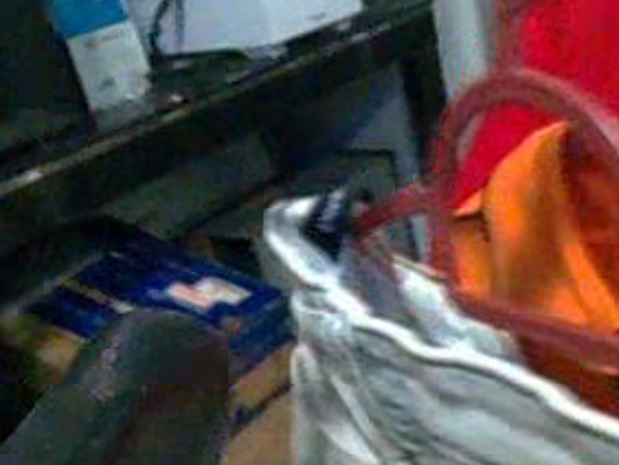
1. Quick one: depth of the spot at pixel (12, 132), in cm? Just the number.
93.9
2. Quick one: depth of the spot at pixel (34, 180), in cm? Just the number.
93.4
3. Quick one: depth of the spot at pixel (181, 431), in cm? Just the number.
8.9
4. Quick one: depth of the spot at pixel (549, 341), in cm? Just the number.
17.2
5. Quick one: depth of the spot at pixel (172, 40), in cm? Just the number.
123.8
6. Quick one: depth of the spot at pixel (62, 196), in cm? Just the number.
95.3
